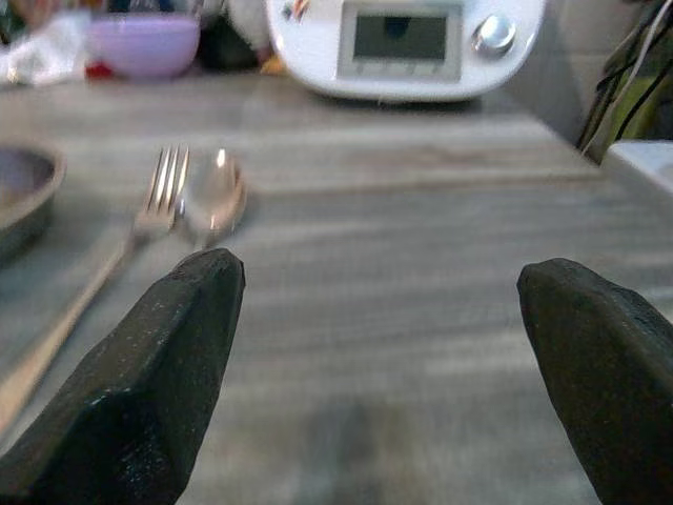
The straight-line distance between the fork at (158, 199) and point (394, 464) is 17.8 cm.
Behind point (453, 435), at a greater camera distance, sits point (82, 56), by 43.2 cm.
Point (455, 91) is more remote from the camera than point (394, 464) by 27.8 cm.
Between point (359, 45) and the fork at (158, 199), the object deeper in the scene is point (359, 45).
In this image, the depth of point (200, 243) is roughly 20.2 cm.
